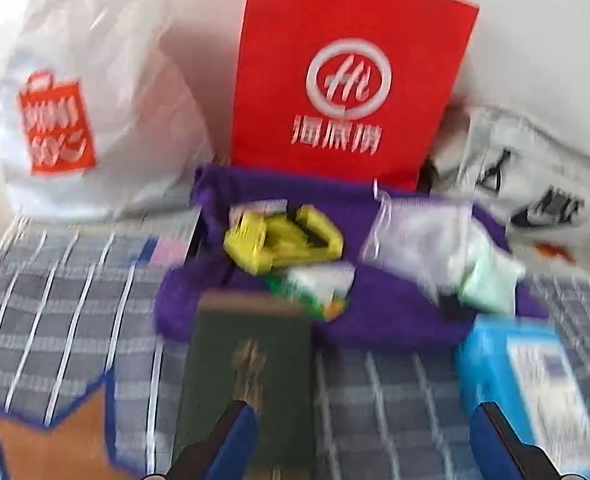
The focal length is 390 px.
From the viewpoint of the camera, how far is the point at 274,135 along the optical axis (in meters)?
0.414

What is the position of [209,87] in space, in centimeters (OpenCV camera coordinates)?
(-11.6, -20.1, 47.2)

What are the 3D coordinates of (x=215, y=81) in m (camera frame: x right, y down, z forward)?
(-0.108, -0.207, 0.467)

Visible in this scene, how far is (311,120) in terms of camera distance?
40.1 cm

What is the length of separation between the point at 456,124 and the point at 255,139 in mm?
248

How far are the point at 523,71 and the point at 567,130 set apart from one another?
0.494 ft

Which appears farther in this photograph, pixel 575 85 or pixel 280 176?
pixel 575 85

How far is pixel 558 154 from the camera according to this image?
41.6 cm

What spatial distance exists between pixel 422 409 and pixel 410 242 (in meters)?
0.170

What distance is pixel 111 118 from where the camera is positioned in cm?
29.5

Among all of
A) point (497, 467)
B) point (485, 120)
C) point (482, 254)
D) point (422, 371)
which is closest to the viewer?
point (497, 467)

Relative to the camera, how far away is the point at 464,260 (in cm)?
34.3

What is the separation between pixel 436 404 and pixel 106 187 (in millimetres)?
360

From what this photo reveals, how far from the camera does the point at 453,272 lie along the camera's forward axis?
34.4 centimetres

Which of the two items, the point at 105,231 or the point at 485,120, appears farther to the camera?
the point at 485,120

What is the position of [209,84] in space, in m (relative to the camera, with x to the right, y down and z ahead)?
(-0.116, -0.204, 0.469)

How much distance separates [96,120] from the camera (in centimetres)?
29.3

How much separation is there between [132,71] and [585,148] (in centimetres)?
54.7

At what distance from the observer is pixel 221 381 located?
206 mm

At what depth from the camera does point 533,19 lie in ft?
1.359

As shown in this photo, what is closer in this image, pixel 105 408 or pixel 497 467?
pixel 497 467

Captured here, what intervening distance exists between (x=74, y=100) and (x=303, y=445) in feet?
1.026

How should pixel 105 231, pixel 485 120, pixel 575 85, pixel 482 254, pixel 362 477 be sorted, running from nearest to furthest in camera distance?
1. pixel 362 477
2. pixel 482 254
3. pixel 105 231
4. pixel 485 120
5. pixel 575 85
